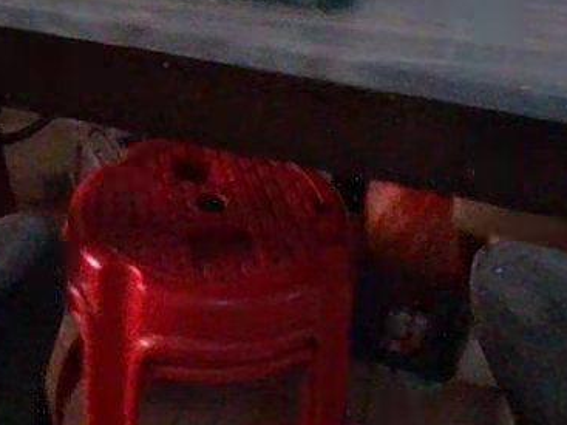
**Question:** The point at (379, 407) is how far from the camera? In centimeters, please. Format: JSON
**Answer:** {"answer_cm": 103.3}

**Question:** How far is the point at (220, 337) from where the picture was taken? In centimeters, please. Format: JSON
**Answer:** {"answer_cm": 58.4}

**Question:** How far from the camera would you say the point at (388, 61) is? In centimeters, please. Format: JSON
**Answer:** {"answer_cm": 34.0}

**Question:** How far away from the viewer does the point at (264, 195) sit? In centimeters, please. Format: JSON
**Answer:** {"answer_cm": 68.9}

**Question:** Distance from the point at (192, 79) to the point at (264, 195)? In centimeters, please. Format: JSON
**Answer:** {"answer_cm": 30.1}

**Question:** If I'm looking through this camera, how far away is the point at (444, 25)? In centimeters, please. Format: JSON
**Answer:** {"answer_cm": 39.8}

